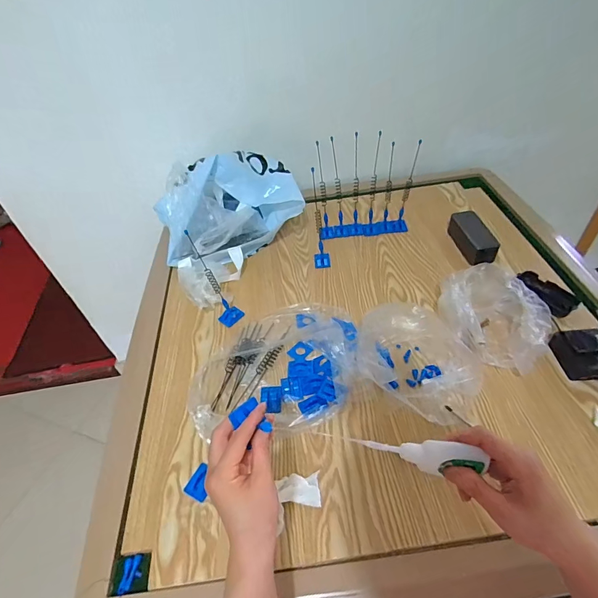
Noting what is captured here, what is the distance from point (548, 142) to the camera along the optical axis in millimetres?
1293

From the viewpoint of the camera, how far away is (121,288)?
4.322 ft

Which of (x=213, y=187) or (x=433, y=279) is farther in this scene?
(x=213, y=187)

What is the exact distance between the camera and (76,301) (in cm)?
129.9

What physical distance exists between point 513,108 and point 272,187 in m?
1.018

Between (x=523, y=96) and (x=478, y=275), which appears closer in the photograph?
(x=478, y=275)

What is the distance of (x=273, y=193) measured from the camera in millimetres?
882

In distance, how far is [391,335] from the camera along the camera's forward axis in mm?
634

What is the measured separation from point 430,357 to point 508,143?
3.802 ft

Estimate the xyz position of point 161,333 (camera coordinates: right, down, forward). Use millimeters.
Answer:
(-275, 68, 749)

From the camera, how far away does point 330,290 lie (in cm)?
77.9

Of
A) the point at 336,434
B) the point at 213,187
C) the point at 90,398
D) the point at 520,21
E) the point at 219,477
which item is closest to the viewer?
the point at 219,477

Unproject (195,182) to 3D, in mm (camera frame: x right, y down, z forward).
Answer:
(-226, -254, 819)

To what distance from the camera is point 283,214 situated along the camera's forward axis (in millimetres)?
898

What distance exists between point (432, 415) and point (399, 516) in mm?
153

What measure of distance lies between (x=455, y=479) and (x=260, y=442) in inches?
7.09

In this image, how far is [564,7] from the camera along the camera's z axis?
3.617ft

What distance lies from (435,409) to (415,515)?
0.157 metres

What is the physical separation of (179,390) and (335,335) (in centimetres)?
28.5

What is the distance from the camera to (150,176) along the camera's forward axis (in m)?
1.120

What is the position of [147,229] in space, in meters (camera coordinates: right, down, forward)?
(-0.502, -0.229, 1.236)

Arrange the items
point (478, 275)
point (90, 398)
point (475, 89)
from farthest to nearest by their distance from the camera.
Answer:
point (90, 398)
point (475, 89)
point (478, 275)

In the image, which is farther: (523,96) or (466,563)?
(523,96)
